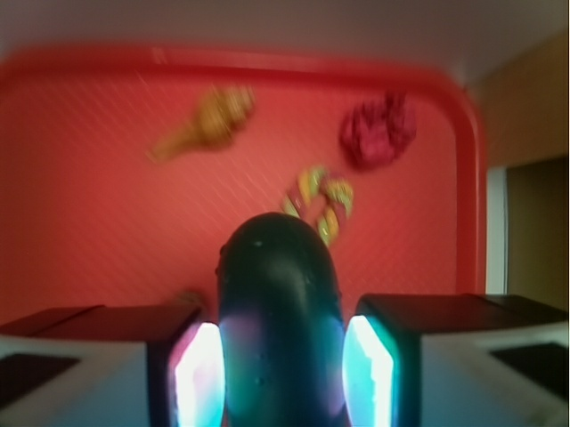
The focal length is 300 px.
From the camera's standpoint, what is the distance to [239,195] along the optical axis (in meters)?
0.21

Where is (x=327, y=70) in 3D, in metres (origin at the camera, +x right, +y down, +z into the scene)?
(0.042, -0.108, 0.212)

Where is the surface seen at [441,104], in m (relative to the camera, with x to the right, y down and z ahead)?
(0.139, -0.093, 0.231)

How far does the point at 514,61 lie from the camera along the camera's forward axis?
197 millimetres

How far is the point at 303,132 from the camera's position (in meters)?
0.22

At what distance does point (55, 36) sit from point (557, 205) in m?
0.40

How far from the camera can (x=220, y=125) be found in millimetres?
197

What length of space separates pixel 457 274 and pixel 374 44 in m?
0.19

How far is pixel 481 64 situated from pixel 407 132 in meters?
0.09

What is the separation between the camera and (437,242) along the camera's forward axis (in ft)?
0.77

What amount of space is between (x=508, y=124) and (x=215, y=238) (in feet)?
0.78

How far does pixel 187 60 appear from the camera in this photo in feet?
0.66

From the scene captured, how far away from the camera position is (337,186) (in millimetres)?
213

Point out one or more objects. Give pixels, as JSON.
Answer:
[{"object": "plastic pickle", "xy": [280, 321]}]

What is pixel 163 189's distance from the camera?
0.21 m
